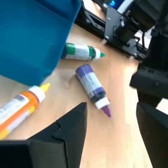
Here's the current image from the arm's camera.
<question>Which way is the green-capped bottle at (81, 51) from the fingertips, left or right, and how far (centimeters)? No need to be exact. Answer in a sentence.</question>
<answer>The arm's lateral step to align the jaws with the green-capped bottle at (81, 51) is 5 cm to the left.</answer>
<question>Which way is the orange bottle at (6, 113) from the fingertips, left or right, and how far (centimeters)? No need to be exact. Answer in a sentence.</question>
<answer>The arm's lateral step to align the jaws with the orange bottle at (6, 113) is 13 cm to the left.</answer>
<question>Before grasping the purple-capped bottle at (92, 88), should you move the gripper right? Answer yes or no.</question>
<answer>no</answer>
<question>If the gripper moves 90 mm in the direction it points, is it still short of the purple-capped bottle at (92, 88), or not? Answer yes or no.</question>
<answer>yes</answer>
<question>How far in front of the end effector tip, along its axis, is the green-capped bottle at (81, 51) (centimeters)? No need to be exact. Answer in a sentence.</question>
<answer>Along the tool axis, the green-capped bottle at (81, 51) sits beyond the tool tip by 25 cm.</answer>
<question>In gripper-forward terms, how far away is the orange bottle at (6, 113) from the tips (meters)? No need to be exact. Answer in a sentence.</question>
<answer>The forward distance from the fingertips along the tool axis to the orange bottle at (6, 113) is 0.07 m.</answer>
